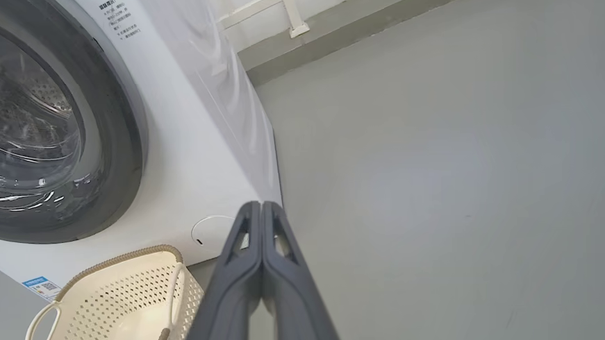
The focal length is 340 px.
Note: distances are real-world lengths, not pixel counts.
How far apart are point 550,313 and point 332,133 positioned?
53.7 centimetres

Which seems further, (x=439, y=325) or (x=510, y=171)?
(x=510, y=171)

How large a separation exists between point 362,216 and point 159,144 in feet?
1.213

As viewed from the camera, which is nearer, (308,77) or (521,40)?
(521,40)

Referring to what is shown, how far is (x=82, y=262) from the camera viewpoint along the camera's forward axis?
0.617m

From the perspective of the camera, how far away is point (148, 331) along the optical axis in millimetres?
610

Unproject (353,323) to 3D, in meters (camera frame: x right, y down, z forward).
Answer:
(0.069, 0.214, 0.503)

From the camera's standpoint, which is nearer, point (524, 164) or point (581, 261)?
point (581, 261)

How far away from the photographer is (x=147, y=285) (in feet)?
2.014

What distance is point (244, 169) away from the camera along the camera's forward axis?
20.99 inches

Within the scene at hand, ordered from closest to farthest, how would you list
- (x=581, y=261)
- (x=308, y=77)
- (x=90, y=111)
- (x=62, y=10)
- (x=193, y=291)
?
(x=62, y=10) → (x=90, y=111) → (x=581, y=261) → (x=193, y=291) → (x=308, y=77)

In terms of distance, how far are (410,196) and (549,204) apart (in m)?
0.190

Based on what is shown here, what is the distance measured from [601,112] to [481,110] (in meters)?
0.178

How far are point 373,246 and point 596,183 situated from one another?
321 millimetres

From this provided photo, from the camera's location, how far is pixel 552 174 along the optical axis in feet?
1.866

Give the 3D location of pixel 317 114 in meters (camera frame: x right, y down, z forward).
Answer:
(0.041, -0.150, 0.943)

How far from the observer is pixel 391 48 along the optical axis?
107.5 centimetres

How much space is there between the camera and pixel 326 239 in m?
0.626

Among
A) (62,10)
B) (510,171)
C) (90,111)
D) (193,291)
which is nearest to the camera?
(62,10)

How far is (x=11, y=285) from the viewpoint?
2.691 ft

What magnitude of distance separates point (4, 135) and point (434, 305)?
68.2cm

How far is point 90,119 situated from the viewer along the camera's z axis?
0.412 metres

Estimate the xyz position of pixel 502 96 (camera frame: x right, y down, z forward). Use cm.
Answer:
(39.7, -14.9, 73.8)
